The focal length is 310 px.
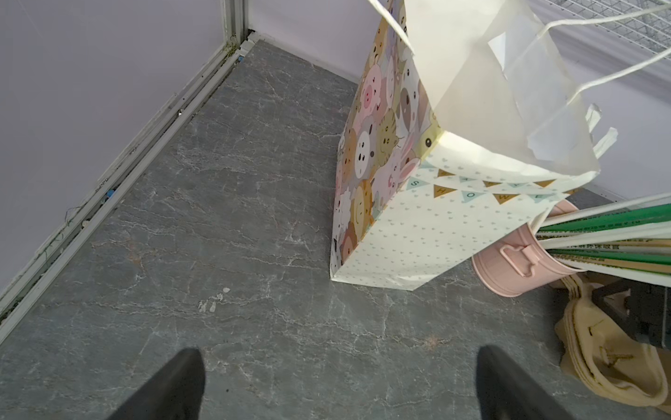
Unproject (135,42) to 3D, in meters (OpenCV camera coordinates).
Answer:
(-0.261, -0.205, 0.397)

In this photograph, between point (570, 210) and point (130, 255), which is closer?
point (130, 255)

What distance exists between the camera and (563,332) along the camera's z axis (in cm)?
42.8

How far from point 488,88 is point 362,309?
27.7 cm

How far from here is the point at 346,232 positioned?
348mm

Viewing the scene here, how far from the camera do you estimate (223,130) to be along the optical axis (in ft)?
1.538

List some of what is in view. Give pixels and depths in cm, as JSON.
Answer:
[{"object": "paper bag", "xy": [437, 228], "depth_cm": 27.5}]

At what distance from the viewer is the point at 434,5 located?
312mm

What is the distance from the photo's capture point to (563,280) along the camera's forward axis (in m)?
0.433

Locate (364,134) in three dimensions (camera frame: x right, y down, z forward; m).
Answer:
(0.031, -0.075, 0.331)

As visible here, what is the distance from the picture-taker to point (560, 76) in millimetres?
248

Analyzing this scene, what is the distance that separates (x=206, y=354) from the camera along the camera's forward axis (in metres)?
0.344

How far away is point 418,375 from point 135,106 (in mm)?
502

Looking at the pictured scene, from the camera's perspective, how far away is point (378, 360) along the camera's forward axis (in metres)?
0.380

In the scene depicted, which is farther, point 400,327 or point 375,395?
point 400,327

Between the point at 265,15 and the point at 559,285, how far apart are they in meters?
0.637

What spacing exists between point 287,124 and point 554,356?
0.481 meters
